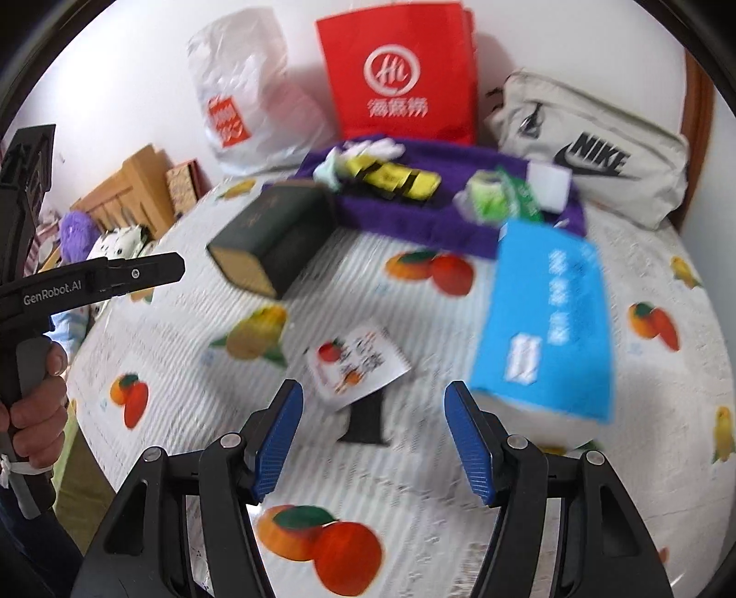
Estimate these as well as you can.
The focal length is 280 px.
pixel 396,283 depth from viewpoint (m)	0.254
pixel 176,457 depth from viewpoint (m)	0.065
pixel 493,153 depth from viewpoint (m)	0.342
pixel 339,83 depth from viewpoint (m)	0.350
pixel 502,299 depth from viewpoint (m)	0.159
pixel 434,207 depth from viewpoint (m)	0.312
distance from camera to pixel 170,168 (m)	0.697
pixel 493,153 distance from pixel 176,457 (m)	0.460
